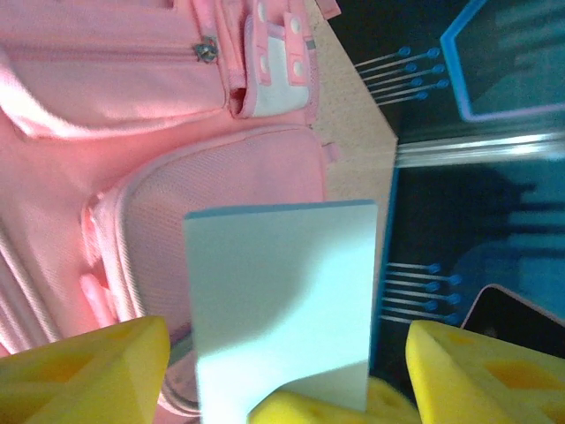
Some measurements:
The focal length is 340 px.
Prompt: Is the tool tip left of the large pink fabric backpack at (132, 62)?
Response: No

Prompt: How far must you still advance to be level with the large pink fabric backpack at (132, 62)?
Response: 0.096 metres in the pointing direction.

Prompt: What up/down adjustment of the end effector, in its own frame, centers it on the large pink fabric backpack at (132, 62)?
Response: Shift 0.063 metres up.

